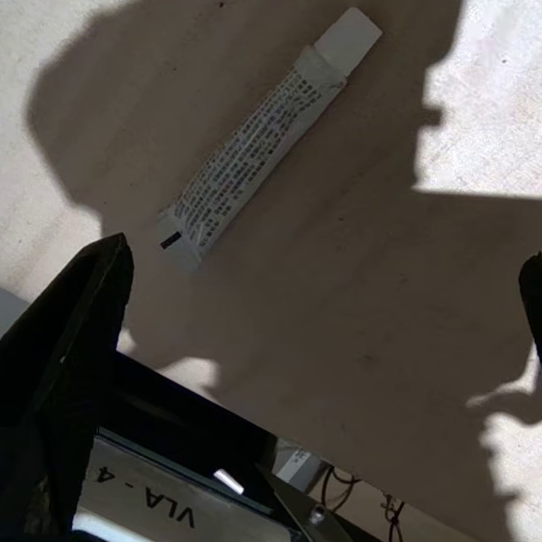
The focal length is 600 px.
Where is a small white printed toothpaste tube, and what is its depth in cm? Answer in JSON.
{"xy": [264, 139], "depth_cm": 13.7}
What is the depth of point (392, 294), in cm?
15.9
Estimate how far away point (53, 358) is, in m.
0.084
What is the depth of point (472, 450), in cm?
18.1
